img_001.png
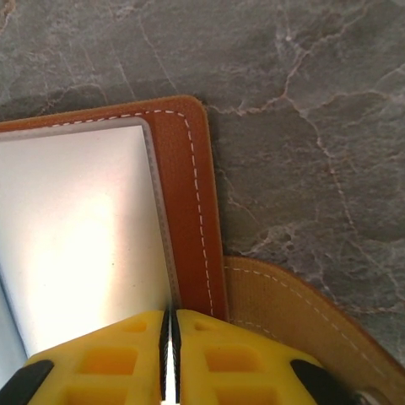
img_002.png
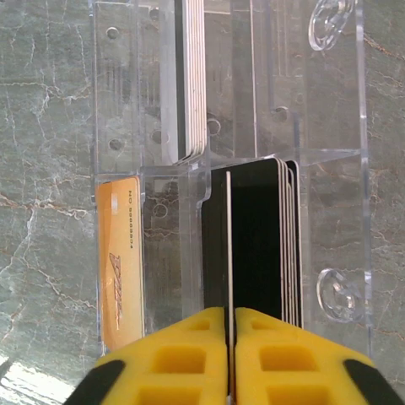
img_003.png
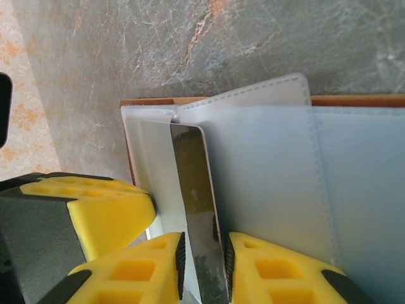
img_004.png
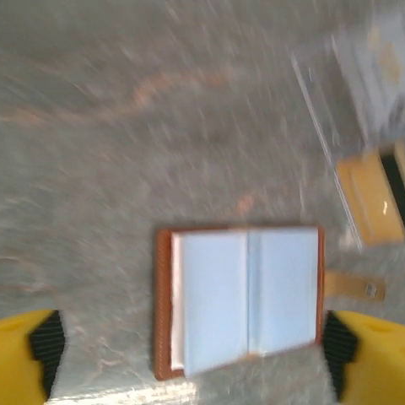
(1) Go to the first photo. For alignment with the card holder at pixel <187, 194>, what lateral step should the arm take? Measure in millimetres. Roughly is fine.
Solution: The off-center distance of the card holder at pixel <187, 194> from the gripper centerline is 4 millimeters to the right.
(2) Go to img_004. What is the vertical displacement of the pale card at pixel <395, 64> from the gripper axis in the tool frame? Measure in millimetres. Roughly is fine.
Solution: In the gripper's frame, the pale card at pixel <395, 64> sits relative to its pointing line, up or down, at 58 millimeters up.
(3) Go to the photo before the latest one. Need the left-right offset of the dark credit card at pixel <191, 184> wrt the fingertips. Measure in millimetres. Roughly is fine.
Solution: To line the gripper up with the dark credit card at pixel <191, 184>, it needs to move 6 millimeters to the left.
